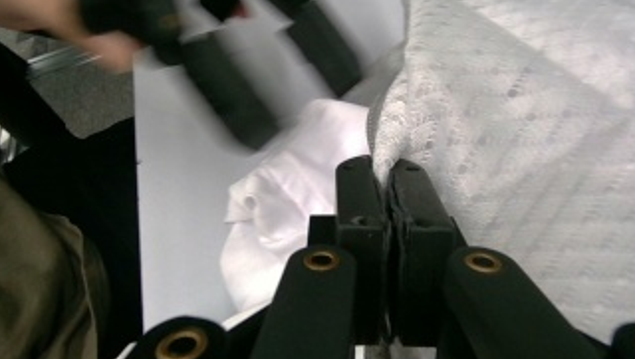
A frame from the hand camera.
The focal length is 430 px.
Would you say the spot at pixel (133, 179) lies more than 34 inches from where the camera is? No
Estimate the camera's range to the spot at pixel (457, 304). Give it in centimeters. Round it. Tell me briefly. The camera is separated from the spot at pixel (457, 304) by 6 centimeters.
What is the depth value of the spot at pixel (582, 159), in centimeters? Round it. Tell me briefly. The camera is separated from the spot at pixel (582, 159) by 18 centimeters.
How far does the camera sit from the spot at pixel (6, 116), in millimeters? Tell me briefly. The depth of the spot at pixel (6, 116) is 511 millimeters.
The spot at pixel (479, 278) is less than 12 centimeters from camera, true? Yes
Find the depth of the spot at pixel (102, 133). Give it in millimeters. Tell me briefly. From where the picture was taken, the spot at pixel (102, 133) is about 444 millimeters away.
